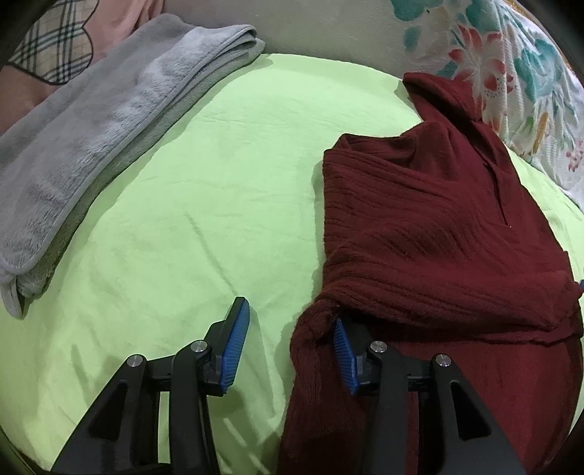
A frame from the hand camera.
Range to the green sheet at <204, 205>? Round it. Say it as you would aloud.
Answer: sixteen centimetres
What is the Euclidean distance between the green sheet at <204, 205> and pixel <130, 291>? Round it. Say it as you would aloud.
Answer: eight centimetres
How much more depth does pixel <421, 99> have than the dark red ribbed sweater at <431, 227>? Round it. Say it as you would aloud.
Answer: eleven centimetres
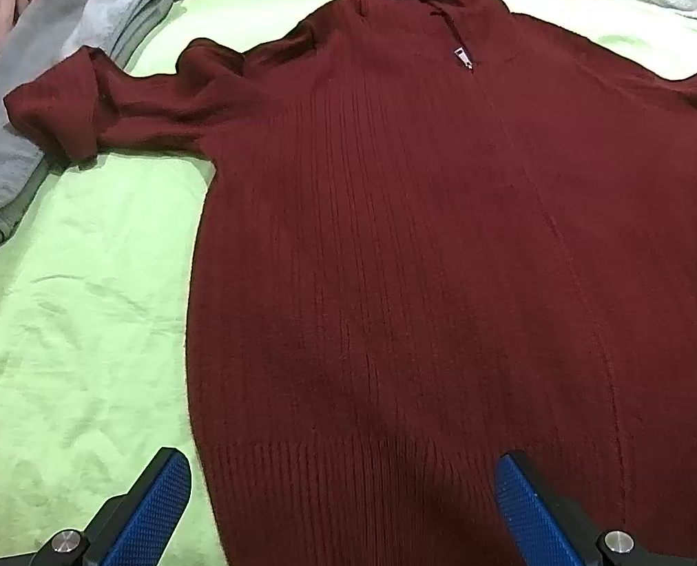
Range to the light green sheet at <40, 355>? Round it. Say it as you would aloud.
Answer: twenty-two centimetres
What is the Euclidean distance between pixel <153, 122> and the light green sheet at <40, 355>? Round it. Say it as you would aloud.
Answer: twenty-one centimetres
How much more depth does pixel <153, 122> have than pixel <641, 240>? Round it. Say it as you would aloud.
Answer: ten centimetres
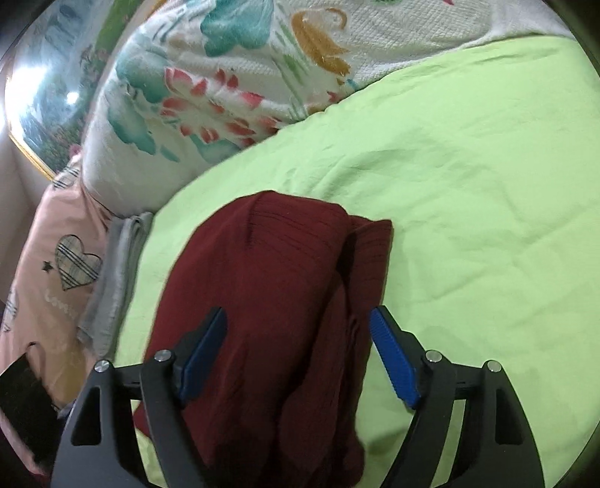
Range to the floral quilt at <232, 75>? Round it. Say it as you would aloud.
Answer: twenty-nine centimetres
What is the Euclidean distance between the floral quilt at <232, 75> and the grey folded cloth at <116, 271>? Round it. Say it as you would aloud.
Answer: sixty-two centimetres
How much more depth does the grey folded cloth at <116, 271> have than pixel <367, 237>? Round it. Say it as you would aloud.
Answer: thirty-six centimetres
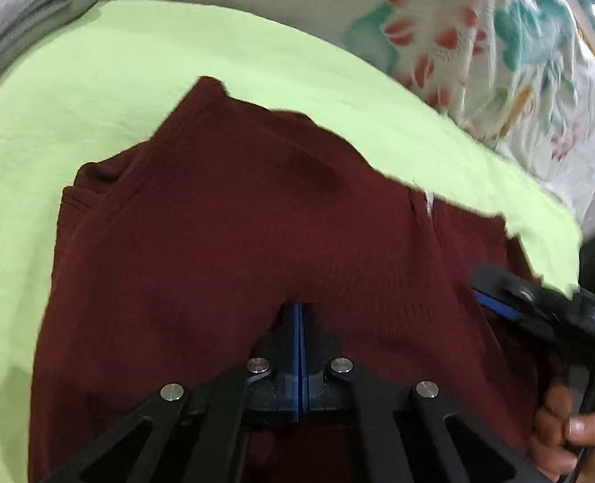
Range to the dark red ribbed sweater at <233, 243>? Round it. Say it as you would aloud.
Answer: thirteen centimetres
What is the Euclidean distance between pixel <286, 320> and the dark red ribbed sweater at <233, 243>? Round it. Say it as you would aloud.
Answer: four centimetres
